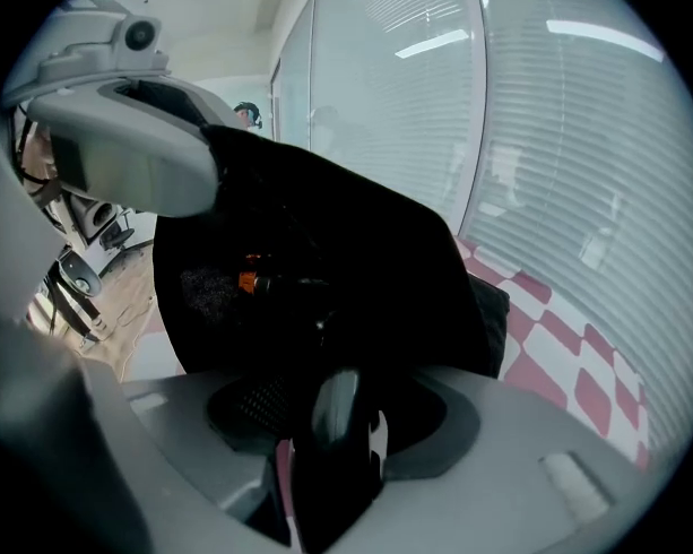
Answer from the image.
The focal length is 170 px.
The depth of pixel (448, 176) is 348 mm.
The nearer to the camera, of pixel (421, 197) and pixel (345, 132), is pixel (421, 197).
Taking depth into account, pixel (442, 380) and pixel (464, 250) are 346 mm apart.
